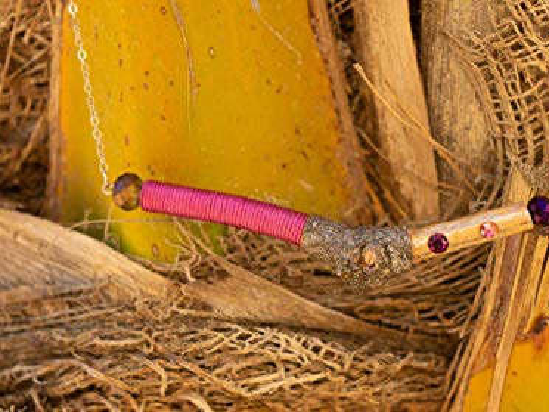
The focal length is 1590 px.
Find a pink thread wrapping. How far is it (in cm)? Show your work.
Pixel: (223, 210)
Endpoints: (140, 192), (304, 226)
Size in pixels = √((304 − 140)² + (226 − 192)²) = 167 px
Physical size ≈ 3.3 cm
Distance from the camera = focal length × physical size / size in pixels = 1590 × 3.3 / 167 = 31.4 cm
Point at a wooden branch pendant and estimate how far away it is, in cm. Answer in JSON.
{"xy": [331, 235], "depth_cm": 31.3}
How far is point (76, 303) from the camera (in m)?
0.344
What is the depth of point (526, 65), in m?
0.327
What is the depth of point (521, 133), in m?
0.333
